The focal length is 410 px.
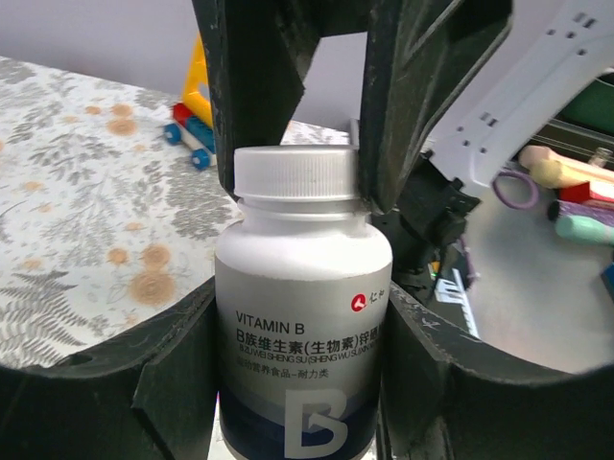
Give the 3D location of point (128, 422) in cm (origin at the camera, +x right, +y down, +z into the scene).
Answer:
(-2.9, 3.1, 6.5)

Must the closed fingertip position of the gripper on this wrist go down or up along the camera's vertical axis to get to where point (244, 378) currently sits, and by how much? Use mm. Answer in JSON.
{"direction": "down", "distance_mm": 19}

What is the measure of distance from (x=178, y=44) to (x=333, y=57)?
9.77 inches

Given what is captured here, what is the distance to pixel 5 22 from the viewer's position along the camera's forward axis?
63.0cm

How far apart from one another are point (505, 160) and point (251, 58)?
13.86 inches

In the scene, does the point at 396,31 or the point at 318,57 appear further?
the point at 318,57

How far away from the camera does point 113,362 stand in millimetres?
73

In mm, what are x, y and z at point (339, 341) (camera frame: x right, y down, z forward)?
(8, 28, 102)

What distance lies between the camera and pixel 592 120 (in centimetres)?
76.6

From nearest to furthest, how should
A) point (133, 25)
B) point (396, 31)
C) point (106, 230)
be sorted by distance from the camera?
point (396, 31)
point (106, 230)
point (133, 25)

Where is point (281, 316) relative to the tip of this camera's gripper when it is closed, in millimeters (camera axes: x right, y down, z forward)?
(-4, 1, -50)

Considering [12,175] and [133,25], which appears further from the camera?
[133,25]

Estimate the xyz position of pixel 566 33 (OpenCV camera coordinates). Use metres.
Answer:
(0.227, -0.173, 0.359)

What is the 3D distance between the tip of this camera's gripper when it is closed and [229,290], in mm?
47

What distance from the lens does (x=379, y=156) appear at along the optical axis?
0.097 meters

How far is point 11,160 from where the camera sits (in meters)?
0.500

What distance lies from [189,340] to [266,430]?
0.034 meters

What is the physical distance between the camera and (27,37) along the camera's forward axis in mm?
647

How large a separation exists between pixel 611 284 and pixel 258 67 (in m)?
0.679

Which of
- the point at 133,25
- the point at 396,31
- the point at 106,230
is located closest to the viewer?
the point at 396,31

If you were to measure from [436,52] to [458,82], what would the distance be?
0.035 ft

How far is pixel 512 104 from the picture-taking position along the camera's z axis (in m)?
0.385

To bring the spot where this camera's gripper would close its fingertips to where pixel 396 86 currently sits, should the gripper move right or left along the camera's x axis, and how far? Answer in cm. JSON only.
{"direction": "right", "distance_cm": 2.3}

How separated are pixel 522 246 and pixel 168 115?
579mm

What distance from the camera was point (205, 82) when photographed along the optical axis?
0.549m

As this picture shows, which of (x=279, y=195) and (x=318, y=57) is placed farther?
(x=318, y=57)

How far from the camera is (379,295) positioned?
108 mm
